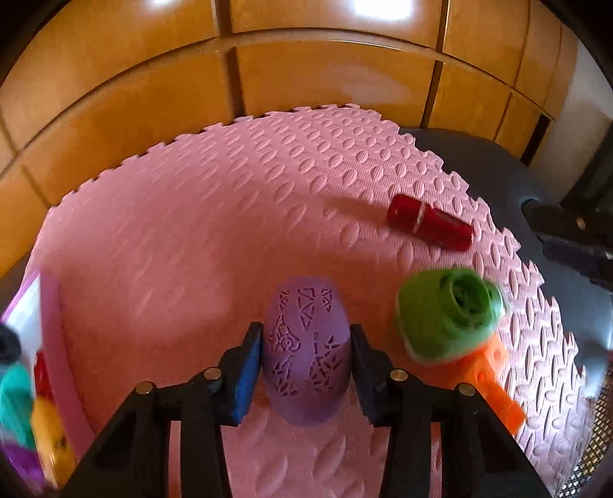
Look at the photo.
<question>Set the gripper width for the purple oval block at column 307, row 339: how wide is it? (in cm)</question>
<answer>4 centimeters</answer>
